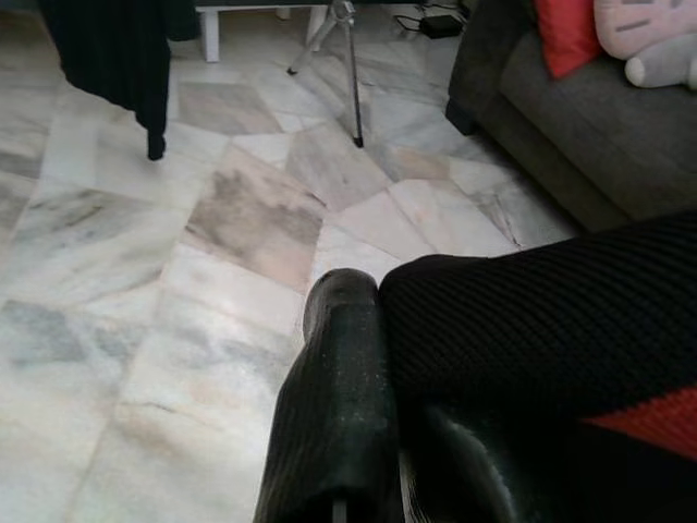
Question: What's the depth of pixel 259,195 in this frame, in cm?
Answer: 110cm

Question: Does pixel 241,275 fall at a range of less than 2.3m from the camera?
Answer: Yes

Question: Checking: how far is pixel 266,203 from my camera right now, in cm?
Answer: 110cm

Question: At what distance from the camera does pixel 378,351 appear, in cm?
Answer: 6cm

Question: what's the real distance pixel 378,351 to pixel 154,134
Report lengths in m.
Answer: 1.06m

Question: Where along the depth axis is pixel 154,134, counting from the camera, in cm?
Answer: 98cm

